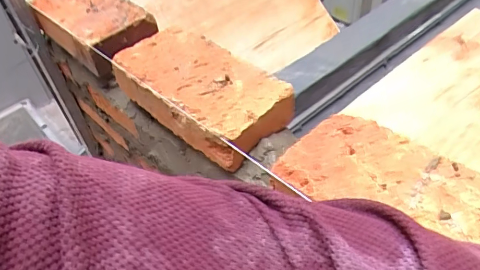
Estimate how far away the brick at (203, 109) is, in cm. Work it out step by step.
Edge pixels: (139, 41), (270, 135)
True span ~ 16.6 cm
Span in the image = sqrt((270 - 139)**2 + (135 - 41)**2) = 161 px
Focal length ~ 410 px
Distance = focal length * true span / span in the image = 410 * 16.6 / 161 = 42.3 cm
